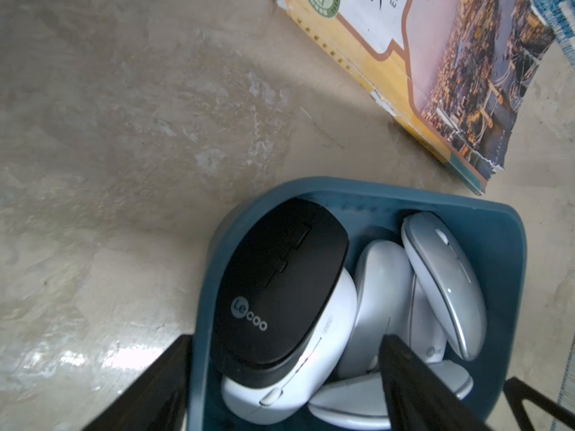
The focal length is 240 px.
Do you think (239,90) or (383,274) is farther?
(383,274)

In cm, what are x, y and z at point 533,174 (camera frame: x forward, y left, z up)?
(32.2, -33.5, 5.2)

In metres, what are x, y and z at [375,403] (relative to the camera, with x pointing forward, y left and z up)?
(0.139, -0.050, -0.100)

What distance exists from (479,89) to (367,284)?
20.6 centimetres

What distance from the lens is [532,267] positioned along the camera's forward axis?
358 millimetres

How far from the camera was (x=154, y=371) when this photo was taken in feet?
0.24

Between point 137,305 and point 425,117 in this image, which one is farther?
point 425,117

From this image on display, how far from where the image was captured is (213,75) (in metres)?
0.13

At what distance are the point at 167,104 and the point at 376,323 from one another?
17.3cm

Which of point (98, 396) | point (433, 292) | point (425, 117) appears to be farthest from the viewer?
point (425, 117)

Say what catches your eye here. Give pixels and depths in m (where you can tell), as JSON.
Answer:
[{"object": "black-topped mouse", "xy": [278, 284]}, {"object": "slim silver mouse", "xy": [442, 284], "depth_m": 0.158}]

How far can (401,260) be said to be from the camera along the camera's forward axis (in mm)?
171

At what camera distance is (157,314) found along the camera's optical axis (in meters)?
0.14

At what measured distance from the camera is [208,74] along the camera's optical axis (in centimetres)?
13.0

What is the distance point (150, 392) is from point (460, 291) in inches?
7.06

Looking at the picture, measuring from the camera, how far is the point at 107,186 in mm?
118

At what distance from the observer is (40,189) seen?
0.11m
